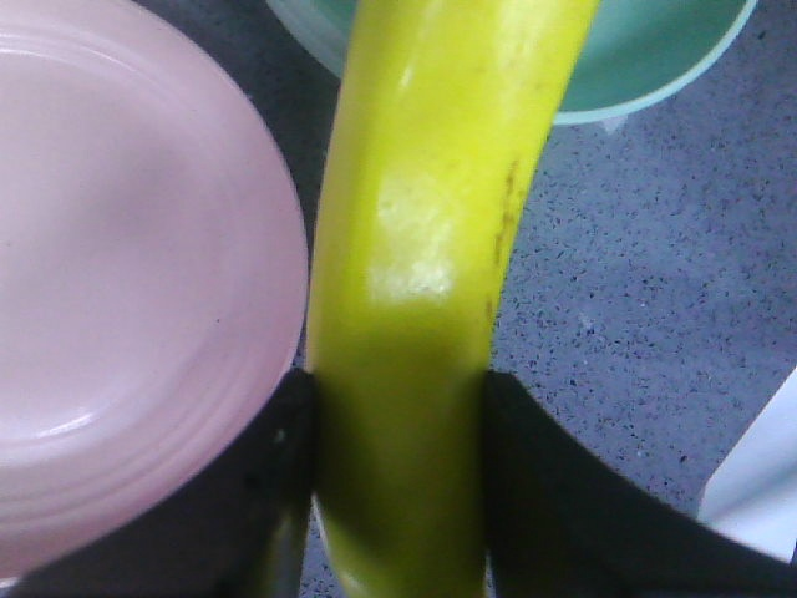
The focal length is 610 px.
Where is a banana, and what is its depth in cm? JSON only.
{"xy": [455, 84], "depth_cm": 9.8}
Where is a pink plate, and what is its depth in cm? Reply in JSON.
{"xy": [153, 249], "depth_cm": 22.3}
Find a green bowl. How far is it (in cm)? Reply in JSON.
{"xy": [649, 46], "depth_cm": 22.3}
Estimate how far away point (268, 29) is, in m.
0.24
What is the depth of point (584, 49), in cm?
24.3
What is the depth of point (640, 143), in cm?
30.4
